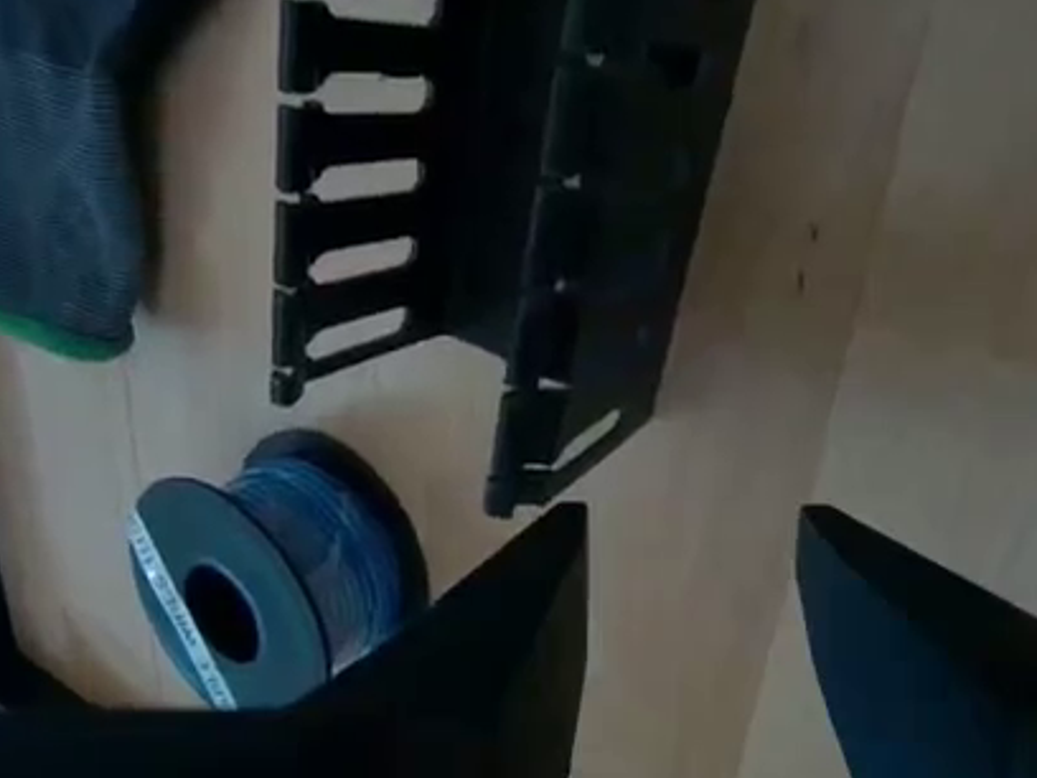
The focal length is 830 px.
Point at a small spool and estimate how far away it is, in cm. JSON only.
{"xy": [275, 560], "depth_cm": 17.6}
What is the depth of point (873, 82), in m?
0.122
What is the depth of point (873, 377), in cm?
13.6
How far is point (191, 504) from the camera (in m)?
0.183
